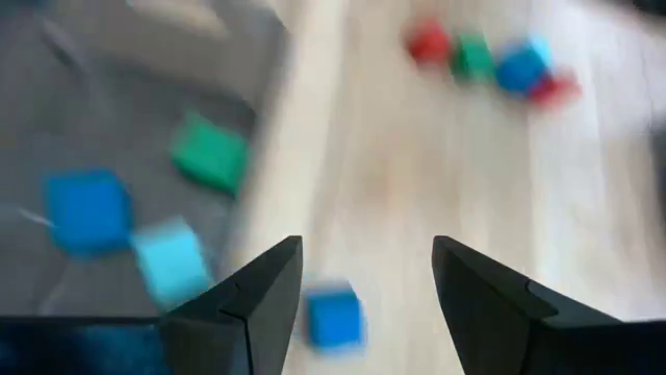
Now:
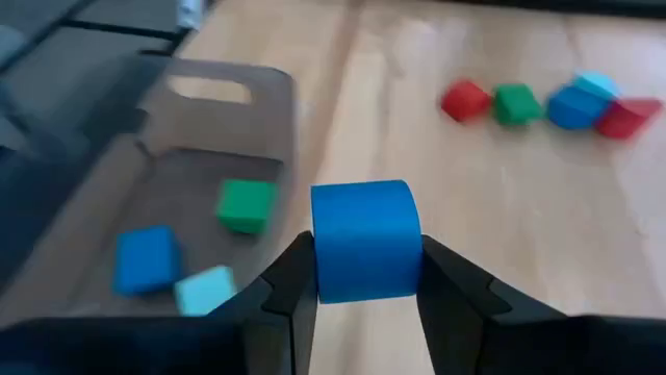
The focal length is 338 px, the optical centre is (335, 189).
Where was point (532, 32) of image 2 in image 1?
out of view
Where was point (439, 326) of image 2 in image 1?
on the gripper
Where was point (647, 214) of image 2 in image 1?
[544, 180]
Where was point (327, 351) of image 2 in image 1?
hidden
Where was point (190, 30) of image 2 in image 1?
out of view
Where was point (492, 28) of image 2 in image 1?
out of view
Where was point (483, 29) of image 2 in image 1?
out of view
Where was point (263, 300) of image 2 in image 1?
on the gripper
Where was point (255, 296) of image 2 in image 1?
on the gripper
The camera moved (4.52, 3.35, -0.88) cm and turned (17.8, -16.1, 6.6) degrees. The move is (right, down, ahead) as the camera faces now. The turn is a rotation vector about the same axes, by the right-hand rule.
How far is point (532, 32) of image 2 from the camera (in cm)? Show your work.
Same point in image 1: out of view, so can't triangulate
Depth by eye ≈ 38.3 cm
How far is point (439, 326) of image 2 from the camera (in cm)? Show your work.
Same point in image 1: it moves with the camera, so can't triangulate
Depth by eye ≈ 8.1 cm
